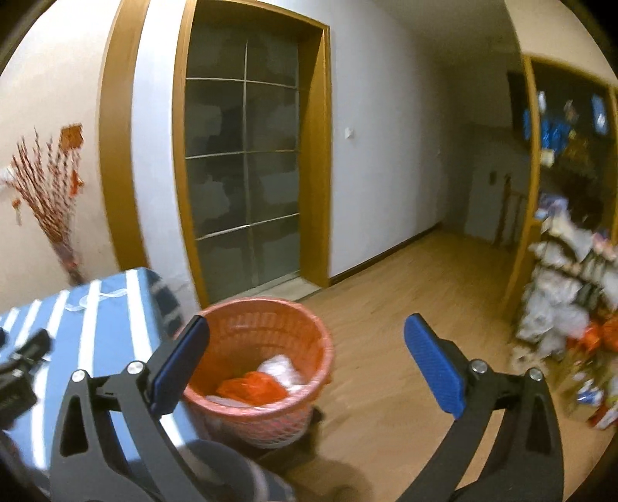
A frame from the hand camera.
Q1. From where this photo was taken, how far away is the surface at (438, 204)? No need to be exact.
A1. Measured from the camera, the surface at (438, 204) is 3.2 meters away.

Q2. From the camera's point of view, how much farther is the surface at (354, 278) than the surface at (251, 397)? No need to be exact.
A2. The depth gap between the surface at (251, 397) and the farther surface at (354, 278) is 1.7 meters.

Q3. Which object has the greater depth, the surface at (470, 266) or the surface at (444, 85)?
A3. Between the surface at (470, 266) and the surface at (444, 85), the object deeper in the scene is the surface at (444, 85).

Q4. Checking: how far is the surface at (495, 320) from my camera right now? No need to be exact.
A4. The camera is separated from the surface at (495, 320) by 1.4 meters.

